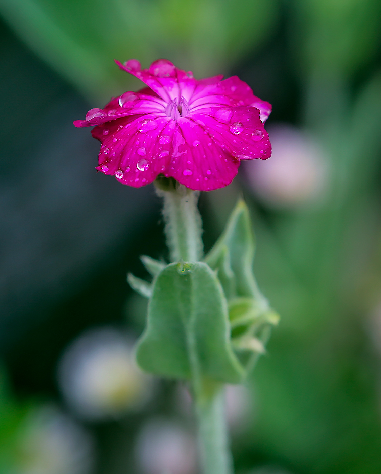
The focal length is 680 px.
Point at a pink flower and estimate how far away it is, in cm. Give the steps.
Pixel: (179, 129)
Edges: (76, 126), (262, 126)
Size in pixels = 262 - 76 = 186 px
Physical size ~ 2.8 cm
Distance from the camera = focal length * physical size / size in pixels = 680 * 2.8 / 186 = 10.2 cm
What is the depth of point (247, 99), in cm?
11.3
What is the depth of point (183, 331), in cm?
11.5
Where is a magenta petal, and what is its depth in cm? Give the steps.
Pixel: (135, 148)
Edges: (96, 168), (172, 134)
Size in pixels = sqrt((172 - 96)**2 + (168 - 134)**2) = 83 px
Physical size ~ 1.2 cm
Distance from the camera = focal length * physical size / size in pixels = 680 * 1.2 / 83 = 9.8 cm
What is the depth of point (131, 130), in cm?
10.5
